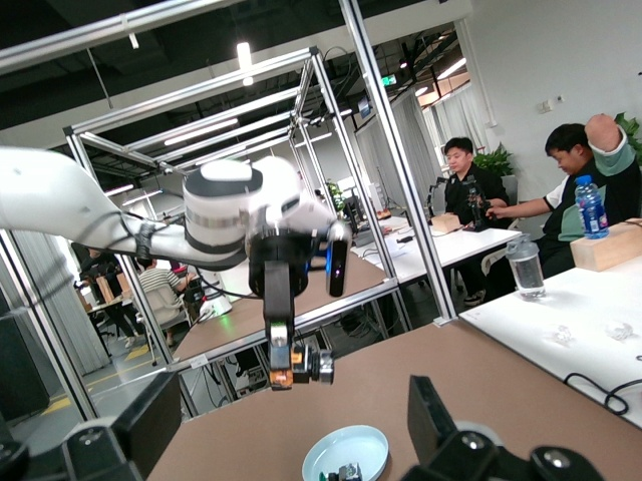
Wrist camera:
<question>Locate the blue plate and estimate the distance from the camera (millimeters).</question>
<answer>(346,453), 800 mm</answer>
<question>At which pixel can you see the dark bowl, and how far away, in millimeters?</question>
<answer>not in frame</answer>
